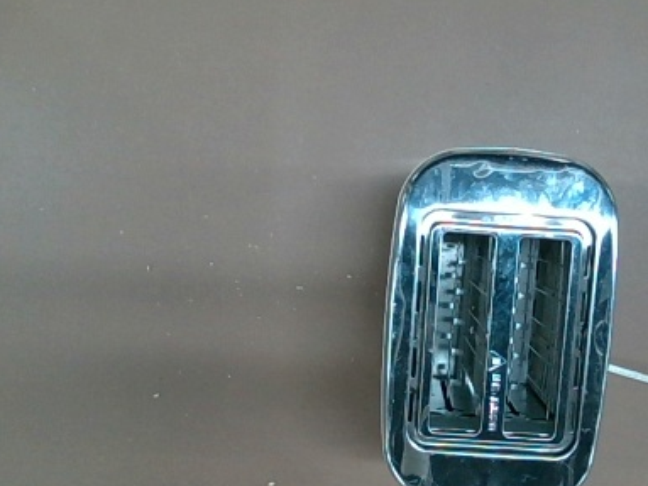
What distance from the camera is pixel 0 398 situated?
66.4cm

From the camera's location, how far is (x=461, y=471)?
43.6 centimetres

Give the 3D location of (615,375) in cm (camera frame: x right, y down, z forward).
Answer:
(28.0, 12.7, 59.4)

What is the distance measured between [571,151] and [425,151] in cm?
13.6

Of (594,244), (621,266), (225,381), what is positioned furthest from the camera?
(225,381)

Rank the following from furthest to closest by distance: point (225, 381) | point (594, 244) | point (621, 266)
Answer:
point (225, 381) > point (621, 266) > point (594, 244)

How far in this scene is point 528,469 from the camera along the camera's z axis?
430 mm

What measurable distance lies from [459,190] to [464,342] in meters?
0.138

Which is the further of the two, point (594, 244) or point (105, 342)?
point (105, 342)

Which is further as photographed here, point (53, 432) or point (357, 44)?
point (53, 432)

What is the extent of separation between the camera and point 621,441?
0.596 meters

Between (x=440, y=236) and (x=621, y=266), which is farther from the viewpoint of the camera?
(x=621, y=266)

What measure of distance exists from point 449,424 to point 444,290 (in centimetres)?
12.0

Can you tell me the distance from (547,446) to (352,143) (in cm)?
32.4

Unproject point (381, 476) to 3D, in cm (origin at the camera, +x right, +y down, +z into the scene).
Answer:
(5.6, 22.9, 62.6)

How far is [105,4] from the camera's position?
642 millimetres

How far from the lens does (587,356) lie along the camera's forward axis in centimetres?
42.8

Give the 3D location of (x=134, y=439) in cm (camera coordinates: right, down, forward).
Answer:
(-18.2, 19.2, 65.1)

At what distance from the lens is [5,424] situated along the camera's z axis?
0.665m

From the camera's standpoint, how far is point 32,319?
65.8cm

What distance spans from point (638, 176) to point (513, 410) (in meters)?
0.261

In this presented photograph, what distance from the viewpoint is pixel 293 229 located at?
2.059 ft

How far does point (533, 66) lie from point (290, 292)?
0.309 metres
